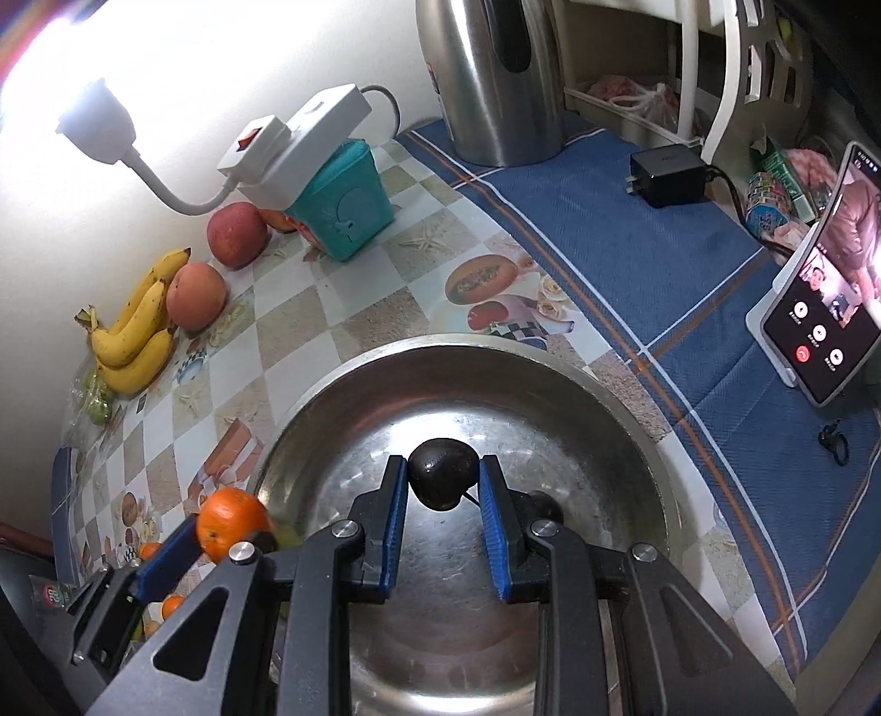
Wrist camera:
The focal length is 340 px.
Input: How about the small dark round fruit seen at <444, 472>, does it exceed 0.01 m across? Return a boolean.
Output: true
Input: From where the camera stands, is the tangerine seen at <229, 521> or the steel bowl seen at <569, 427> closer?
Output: tangerine
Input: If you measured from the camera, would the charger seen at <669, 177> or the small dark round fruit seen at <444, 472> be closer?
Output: small dark round fruit
